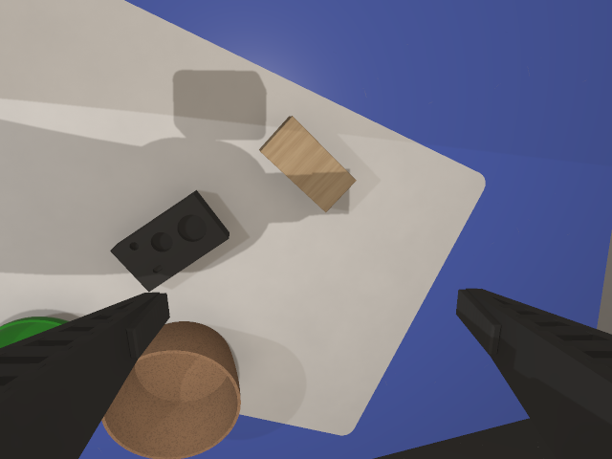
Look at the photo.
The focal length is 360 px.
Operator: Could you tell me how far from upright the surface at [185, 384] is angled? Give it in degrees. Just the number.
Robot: 90
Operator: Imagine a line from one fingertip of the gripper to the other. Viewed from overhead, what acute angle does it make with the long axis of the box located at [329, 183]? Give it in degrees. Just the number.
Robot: 45
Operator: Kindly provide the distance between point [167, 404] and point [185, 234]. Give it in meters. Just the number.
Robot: 0.224
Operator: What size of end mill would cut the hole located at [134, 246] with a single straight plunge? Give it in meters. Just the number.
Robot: 0.009
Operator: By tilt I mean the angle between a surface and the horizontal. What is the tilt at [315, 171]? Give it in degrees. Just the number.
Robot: 0
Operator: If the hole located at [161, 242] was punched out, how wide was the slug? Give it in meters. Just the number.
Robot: 0.021
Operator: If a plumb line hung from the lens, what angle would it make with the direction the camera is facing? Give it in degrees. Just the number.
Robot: 20
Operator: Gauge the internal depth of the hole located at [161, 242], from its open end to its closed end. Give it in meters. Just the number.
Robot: 0.008
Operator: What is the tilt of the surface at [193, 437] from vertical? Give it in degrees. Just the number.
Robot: 7
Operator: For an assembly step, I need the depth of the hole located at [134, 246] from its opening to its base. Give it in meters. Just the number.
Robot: 0.005
